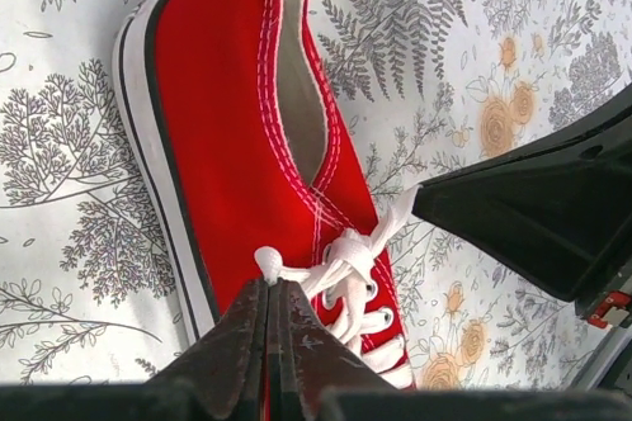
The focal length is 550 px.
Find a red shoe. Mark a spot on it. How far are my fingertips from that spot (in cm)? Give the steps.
Where the fingertips would meet: at (275, 292), depth ≈ 14.9 cm
Red shoe: at (241, 142), depth ≈ 17.2 cm
Ahead = object depth − fingertip depth = 17.2 − 14.9 = 2.3 cm
Right of the fingertips ≈ -1.1 cm
Down from the fingertips ≈ -4.4 cm
Total distance = √(ahead² + right² + down²) = √(2.3² + (-1.1)² + (-4.4)²) = 5.1 cm
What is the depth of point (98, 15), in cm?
19.4
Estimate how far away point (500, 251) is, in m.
0.24
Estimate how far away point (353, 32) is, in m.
0.28
